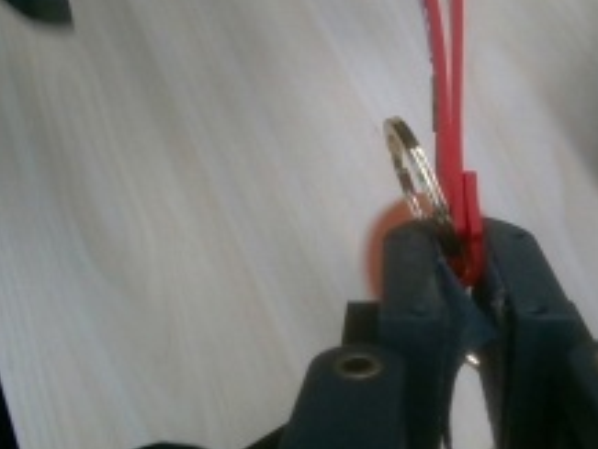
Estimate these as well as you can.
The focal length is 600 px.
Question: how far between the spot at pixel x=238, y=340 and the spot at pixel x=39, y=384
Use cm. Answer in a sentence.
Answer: The estimated distance from the spot at pixel x=39, y=384 to the spot at pixel x=238, y=340 is 8.3 cm.

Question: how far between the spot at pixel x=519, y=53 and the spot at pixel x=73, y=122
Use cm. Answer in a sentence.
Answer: The estimated distance from the spot at pixel x=73, y=122 to the spot at pixel x=519, y=53 is 22.0 cm.

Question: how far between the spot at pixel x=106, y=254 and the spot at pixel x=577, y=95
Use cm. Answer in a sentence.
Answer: The estimated distance from the spot at pixel x=577, y=95 to the spot at pixel x=106, y=254 is 23.0 cm.

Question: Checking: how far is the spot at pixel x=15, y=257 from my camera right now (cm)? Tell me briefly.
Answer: The spot at pixel x=15, y=257 sits 28.8 cm from the camera.

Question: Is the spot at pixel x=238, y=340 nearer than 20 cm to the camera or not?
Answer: no

